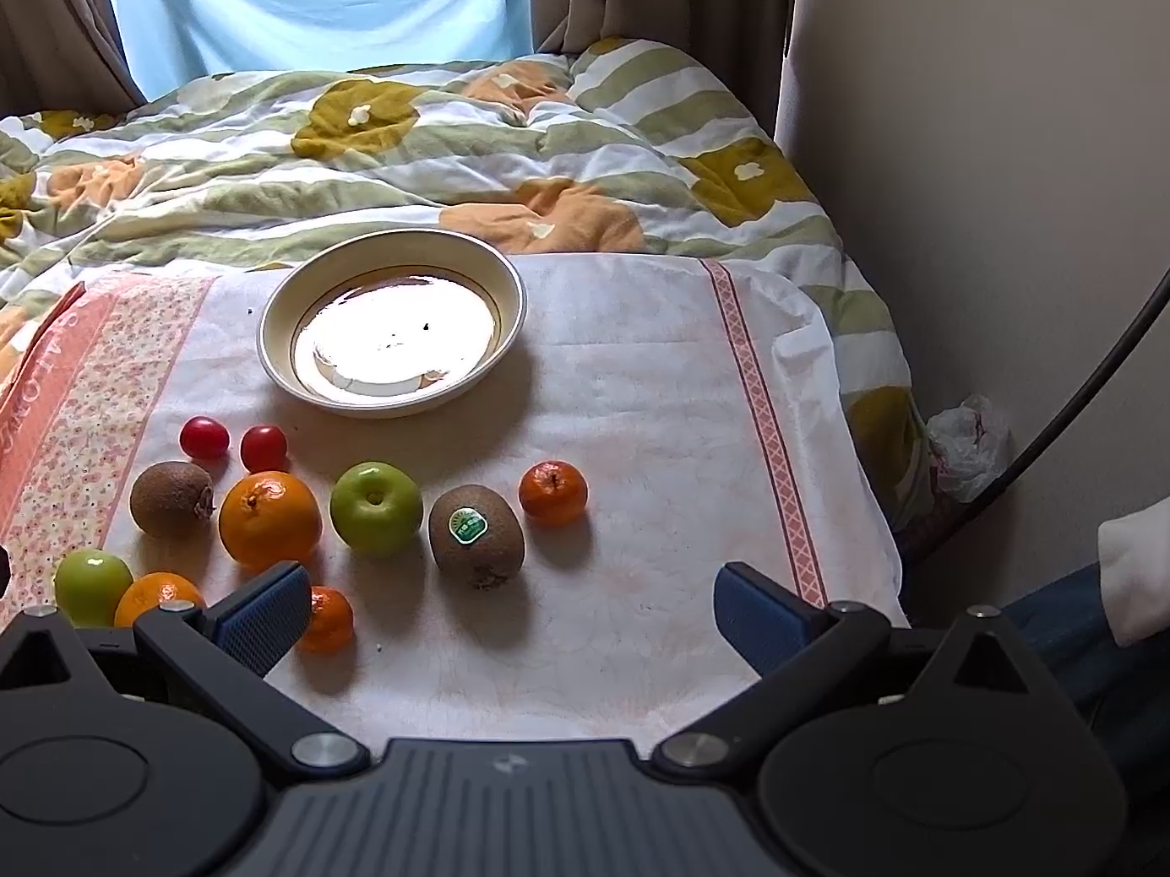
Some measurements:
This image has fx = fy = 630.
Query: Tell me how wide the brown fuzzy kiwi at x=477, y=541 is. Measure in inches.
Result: I'd put it at 1.9 in.
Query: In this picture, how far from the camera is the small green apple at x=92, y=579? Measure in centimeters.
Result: About 30.3 cm from the camera.
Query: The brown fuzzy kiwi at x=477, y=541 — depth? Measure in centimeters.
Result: That's 32.3 cm.
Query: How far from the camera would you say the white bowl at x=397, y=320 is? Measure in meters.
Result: 0.479 m from the camera.
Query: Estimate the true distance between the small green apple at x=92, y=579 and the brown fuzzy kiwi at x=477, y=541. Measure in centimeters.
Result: ~23.1 cm
